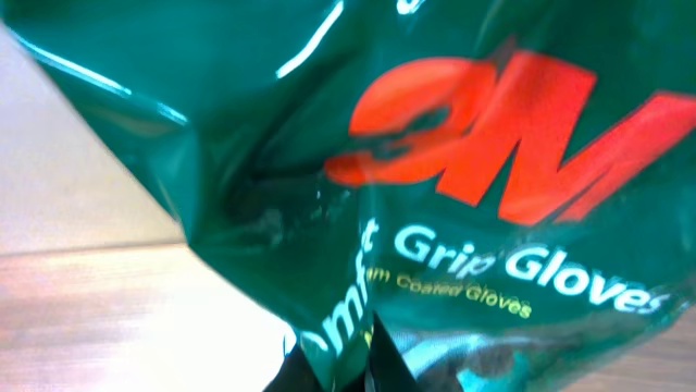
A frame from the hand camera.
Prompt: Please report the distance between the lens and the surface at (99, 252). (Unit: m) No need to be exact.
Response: 0.40 meters.

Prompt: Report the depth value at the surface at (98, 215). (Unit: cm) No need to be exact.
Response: 36 centimeters.

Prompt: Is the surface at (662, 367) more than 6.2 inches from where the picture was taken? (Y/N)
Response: Y.

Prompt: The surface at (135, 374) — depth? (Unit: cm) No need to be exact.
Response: 32 centimeters.

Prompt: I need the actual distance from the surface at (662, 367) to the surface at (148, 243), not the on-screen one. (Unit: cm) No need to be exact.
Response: 45 centimeters.

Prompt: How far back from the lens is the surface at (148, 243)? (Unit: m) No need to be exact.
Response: 0.38 meters.

